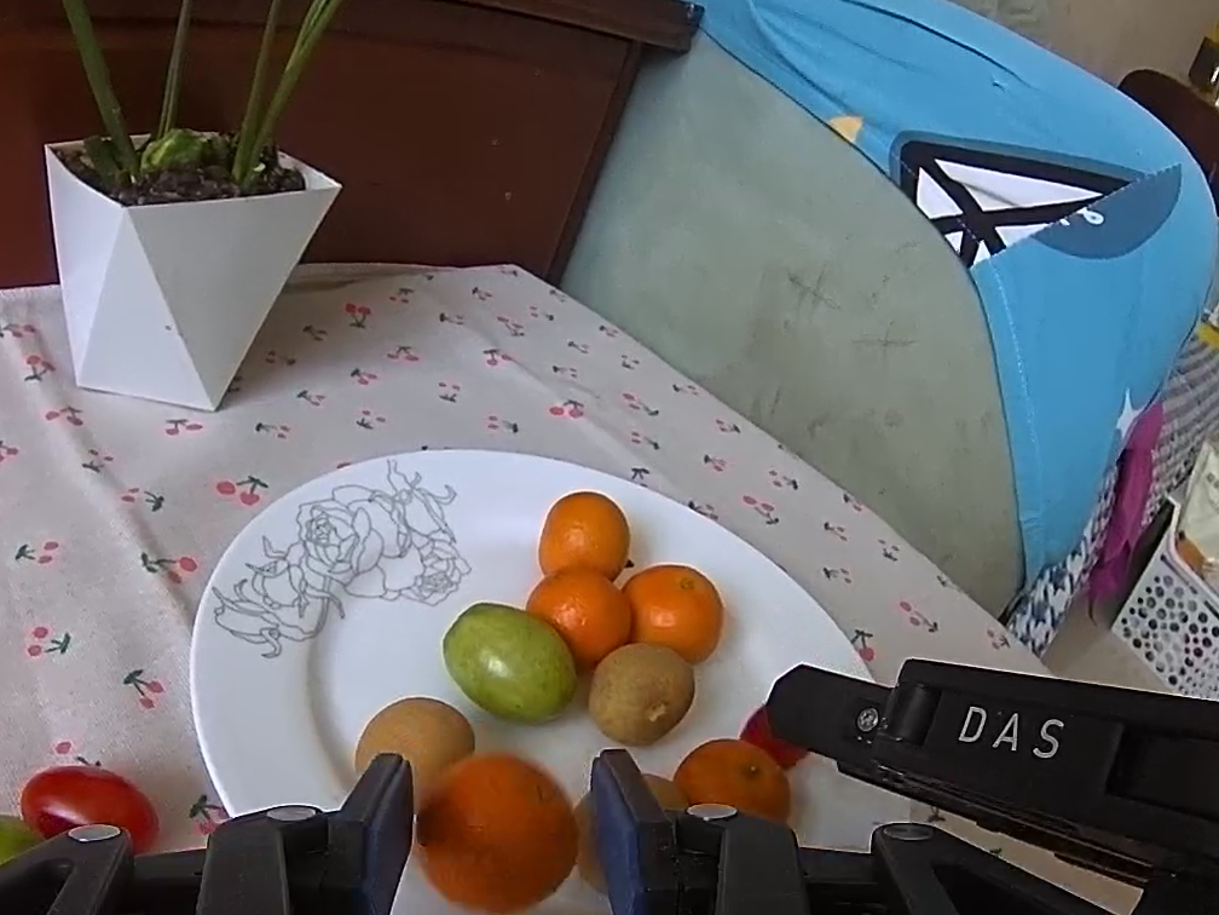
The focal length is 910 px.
- Compute the depth of the blue cloth at (1093,308) in camera coordinates. In centimetres, please. Number only.
= 32.2
- width of the orange at (495,827)? In centimetres, please. Number only.
= 2.7
- distance from camera to the white plate? In centimetres, please. Number only.
= 24.4
- depth from camera for the white angular plant pot
In centimetres, please. Number only.
= 27.2
